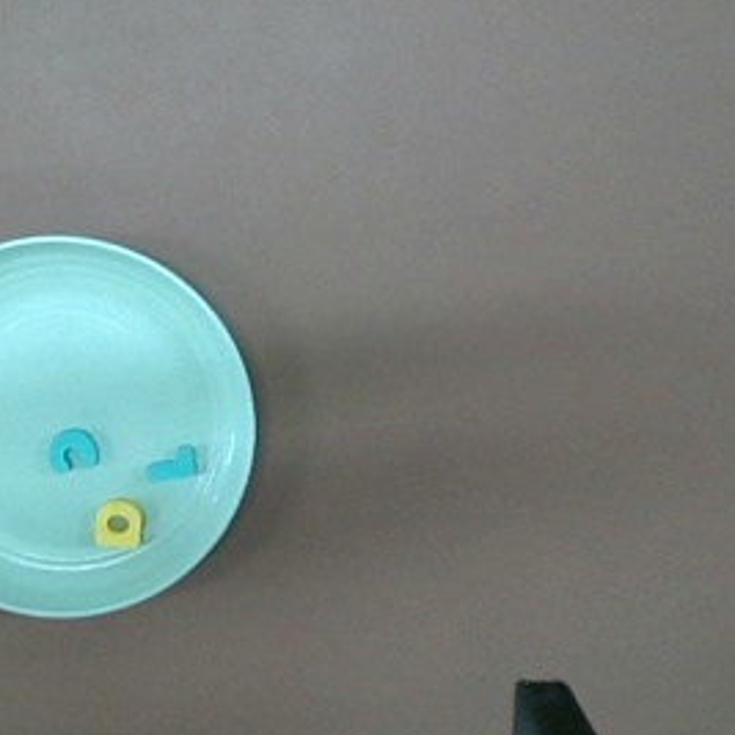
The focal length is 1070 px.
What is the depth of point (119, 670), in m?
0.584
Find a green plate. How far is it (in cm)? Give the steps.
Location: (56, 384)
Endpoints: (59, 238), (59, 615)
Size in pixels = 615 − 238 = 377 px
Real size ≈ 19.6 cm
Distance = focal length × real size / size in pixels = 1070 × 19.6 / 377 = 55.6 cm
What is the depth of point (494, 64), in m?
0.555
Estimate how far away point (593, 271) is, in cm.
57.1
